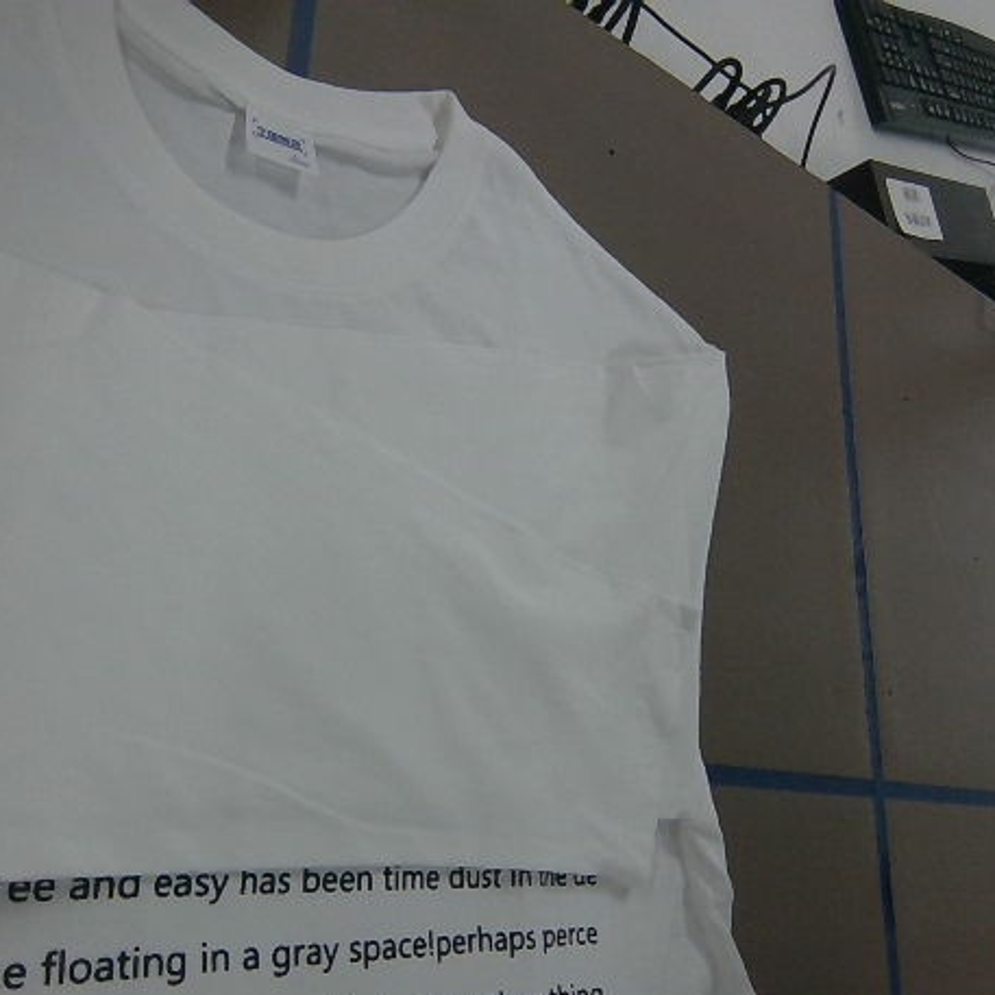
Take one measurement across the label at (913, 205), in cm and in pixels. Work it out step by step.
Actual span ≈ 5.2 cm
Opposite edges: (905, 182), (924, 238)
Span in pixels = sqrt((924 - 905)^2 + (238 - 182)^2) = 59 px
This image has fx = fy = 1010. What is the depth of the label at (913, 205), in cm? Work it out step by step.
Depth = focal length * actual span / span in pixels = 1010 * 5.2 / 59 = 89.0 cm
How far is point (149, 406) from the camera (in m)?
0.344
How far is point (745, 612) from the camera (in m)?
0.534
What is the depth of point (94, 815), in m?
0.303
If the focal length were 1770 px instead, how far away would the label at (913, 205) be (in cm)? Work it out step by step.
Depth = focal length * actual span / span in pixels = 1770 * 5.2 / 59 = 156.0 cm
